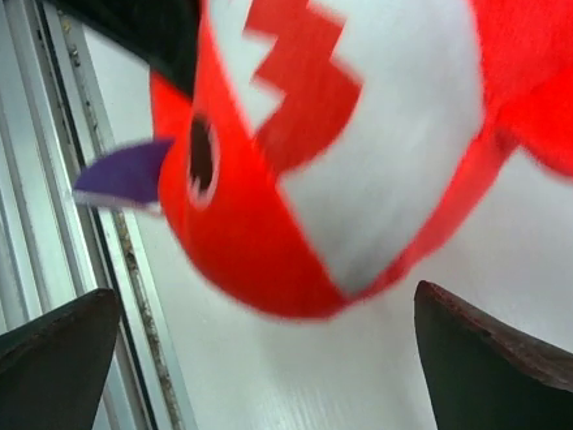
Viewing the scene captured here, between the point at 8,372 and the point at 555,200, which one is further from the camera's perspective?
the point at 555,200

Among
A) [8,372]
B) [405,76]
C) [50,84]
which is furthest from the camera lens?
[50,84]

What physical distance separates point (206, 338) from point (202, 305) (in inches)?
0.85

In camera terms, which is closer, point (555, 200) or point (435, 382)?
point (435, 382)

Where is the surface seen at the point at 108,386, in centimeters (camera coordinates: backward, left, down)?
(-34.7, 12.2, 11.7)

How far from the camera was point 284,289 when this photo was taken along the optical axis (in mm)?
134

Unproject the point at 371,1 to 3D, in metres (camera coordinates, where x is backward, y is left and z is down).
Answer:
(-0.114, -0.019, -0.047)

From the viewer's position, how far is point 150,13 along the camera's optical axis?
0.16 m

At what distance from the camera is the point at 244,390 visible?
32.6cm

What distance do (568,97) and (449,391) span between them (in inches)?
2.87

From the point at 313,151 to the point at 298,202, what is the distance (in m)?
0.01

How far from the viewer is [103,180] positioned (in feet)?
0.53

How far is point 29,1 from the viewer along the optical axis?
1.419 feet

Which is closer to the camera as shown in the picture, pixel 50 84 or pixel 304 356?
pixel 304 356

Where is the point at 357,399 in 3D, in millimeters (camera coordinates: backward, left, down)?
(-311, -43, 113)

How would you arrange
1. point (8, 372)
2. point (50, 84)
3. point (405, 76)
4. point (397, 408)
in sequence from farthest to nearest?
point (50, 84)
point (397, 408)
point (405, 76)
point (8, 372)

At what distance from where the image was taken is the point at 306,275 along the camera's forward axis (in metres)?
0.13

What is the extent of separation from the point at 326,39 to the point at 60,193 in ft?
1.07

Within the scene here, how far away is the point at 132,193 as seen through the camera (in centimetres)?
16.8

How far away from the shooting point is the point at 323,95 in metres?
0.12

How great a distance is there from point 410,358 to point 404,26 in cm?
23.8

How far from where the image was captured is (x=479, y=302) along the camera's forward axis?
307 mm

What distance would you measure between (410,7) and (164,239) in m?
0.28
